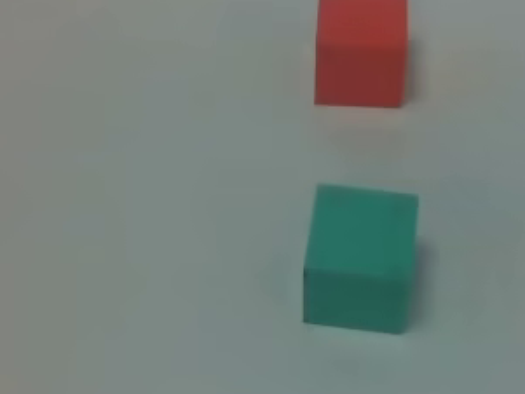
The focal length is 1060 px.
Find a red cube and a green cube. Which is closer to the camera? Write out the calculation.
Red cube: pixel (365, 18), depth ≈ 47.1 cm
Green cube: pixel (360, 260), depth ≈ 38.7 cm
Compare the depths: 38.7 < 47.1
Closer to the camera: green cube
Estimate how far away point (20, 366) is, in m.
0.40
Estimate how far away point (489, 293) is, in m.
0.43
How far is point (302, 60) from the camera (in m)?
0.51
